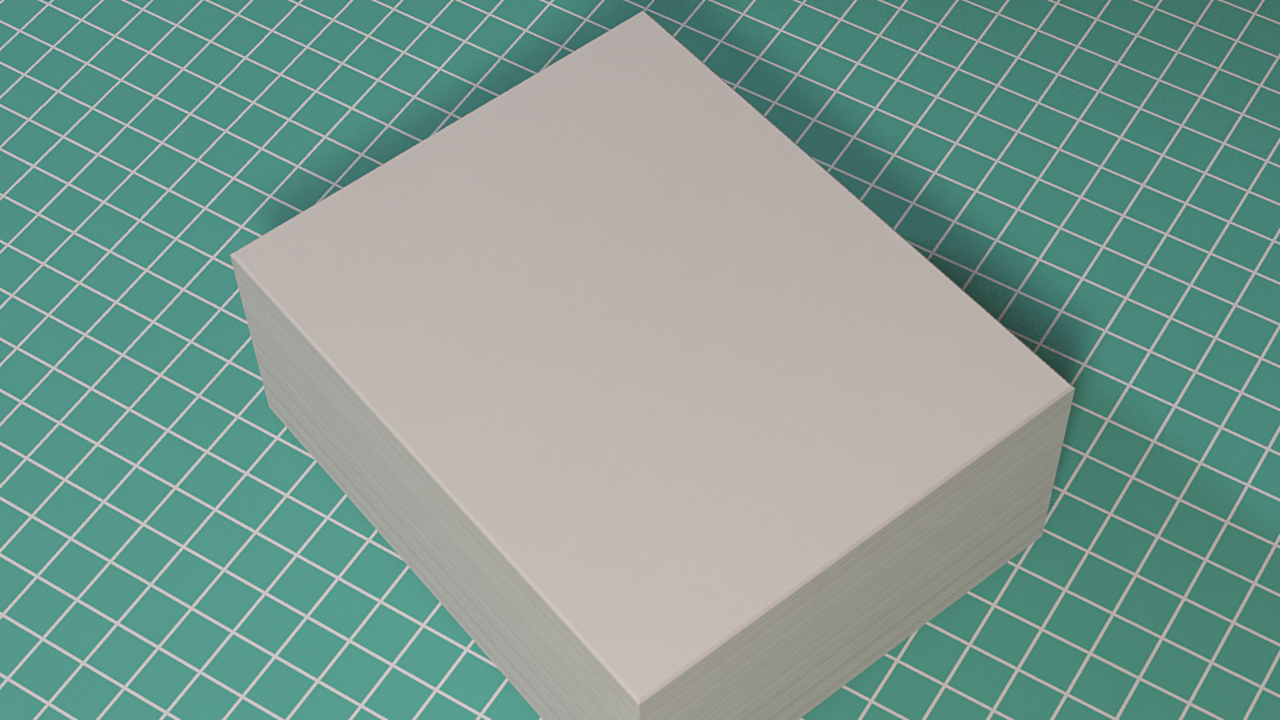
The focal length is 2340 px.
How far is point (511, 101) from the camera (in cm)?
60.9
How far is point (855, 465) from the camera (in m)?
0.539
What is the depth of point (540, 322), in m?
0.566
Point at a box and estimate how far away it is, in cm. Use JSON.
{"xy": [652, 393], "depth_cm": 55.3}
